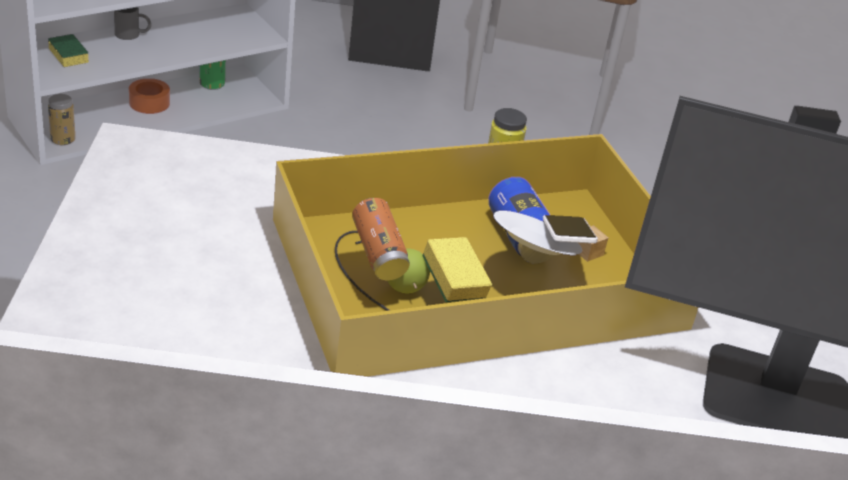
Prompt: So how far away from us is the phone located at (570, 229) in this picture (m)?
Response: 1.92 m

Prompt: What is the depth value of the spot at (629, 65) (m)?
Response: 3.96 m

Prompt: Can you estimate how far the phone located at (570, 229) is from the plate located at (534, 234) (m)?
Response: 0.07 m

Prompt: the spot at (367, 395) or the sponge located at (456, 269) nearer to camera
Response: the spot at (367, 395)

Prompt: which one is more distant the spot at (509, 297) or the spot at (606, 271)
Response: the spot at (606, 271)

